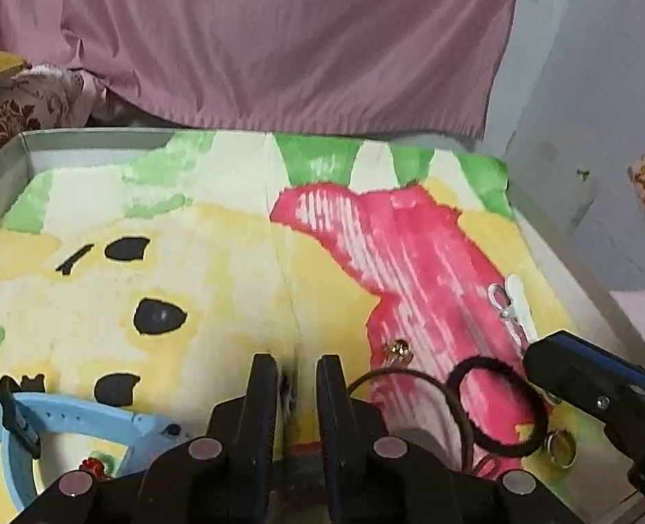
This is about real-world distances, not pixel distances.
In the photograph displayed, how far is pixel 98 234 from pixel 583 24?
1.462 meters

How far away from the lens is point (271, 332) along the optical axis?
179 mm

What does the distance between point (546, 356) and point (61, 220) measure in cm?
23.6

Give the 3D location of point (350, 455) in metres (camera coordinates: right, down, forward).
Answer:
(0.006, 0.039, 0.078)

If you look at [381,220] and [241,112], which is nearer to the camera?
[381,220]

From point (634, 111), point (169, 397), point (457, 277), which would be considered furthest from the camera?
point (634, 111)

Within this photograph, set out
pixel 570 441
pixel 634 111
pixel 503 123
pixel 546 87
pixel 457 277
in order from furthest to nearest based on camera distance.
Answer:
pixel 503 123, pixel 546 87, pixel 634 111, pixel 457 277, pixel 570 441

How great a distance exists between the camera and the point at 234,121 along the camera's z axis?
3.823ft

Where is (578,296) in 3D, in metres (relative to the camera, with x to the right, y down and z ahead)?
(0.167, 0.022, 0.237)

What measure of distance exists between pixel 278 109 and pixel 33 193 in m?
1.066

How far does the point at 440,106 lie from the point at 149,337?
127.3cm

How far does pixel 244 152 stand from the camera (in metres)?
0.241

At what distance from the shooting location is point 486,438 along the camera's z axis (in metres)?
0.160

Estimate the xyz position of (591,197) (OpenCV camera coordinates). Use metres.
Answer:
(0.797, -0.187, 1.048)

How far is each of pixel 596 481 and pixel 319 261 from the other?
186 mm

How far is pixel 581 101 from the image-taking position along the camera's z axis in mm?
1061

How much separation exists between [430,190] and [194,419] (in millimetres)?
213

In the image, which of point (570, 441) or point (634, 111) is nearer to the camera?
point (570, 441)

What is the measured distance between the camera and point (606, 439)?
17.1 centimetres

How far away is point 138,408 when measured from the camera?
135 mm

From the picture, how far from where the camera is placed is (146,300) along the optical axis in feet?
0.567

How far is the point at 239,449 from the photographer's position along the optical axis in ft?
0.261
